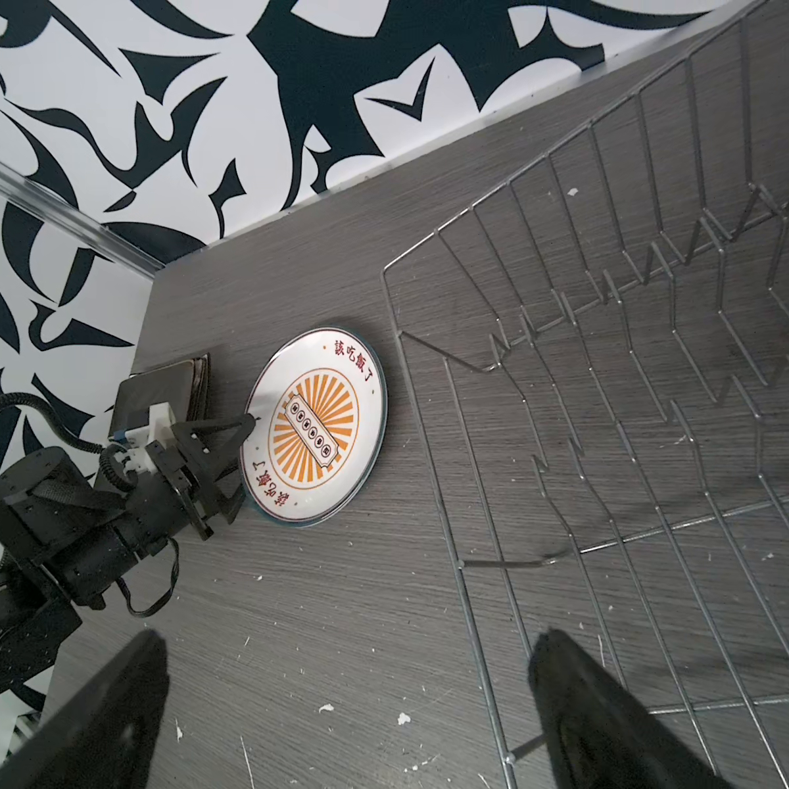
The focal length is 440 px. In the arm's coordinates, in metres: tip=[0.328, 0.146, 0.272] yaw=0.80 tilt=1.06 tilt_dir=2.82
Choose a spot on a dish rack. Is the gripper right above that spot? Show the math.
Dish rack: pixel (707, 387)
Where the gripper would land: (596, 628)
Error right in the image ≈ 0.093 m
Error up in the image ≈ 0.127 m
Image right, in the arm's axes = (cos(yaw), sin(yaw)) = (cos(0.80), sin(0.80)) = (0.697, 0.717)
Image up, in the arm's axes = (-sin(yaw), cos(yaw)) = (-0.717, 0.697)
Move = error right * image right + error up * image up = 0.093 * (0.697, 0.717) + 0.127 * (-0.717, 0.697) = (-0.026, 0.155) m
Target = tip + move = (0.328, 0.146) + (-0.026, 0.155) = (0.302, 0.301) m
Length of the move = sqrt((-0.026)^2 + 0.155^2) = 0.157 m
Lined up (within 0.02 m)? 0.157 >= 0.02, so no
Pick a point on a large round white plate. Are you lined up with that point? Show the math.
Large round white plate: pixel (317, 398)
Where the gripper would land: (596, 628)
Error right in the image ≈ -0.229 m
Error up in the image ≈ 0.210 m
Image right, in the arm's axes = (cos(yaw), sin(yaw)) = (cos(0.80), sin(0.80)) = (0.697, 0.717)
Image up, in the arm's axes = (-sin(yaw), cos(yaw)) = (-0.717, 0.697)
Move = error right * image right + error up * image up = -0.229 * (0.697, 0.717) + 0.210 * (-0.717, 0.697) = (-0.310, -0.018) m
Target = tip + move = (0.328, 0.146) + (-0.310, -0.018) = (0.018, 0.128) m
Length of the move = sqrt((-0.310)^2 + (-0.018)^2) = 0.311 m
Lined up (within 0.02 m)? 0.311 >= 0.02, so no
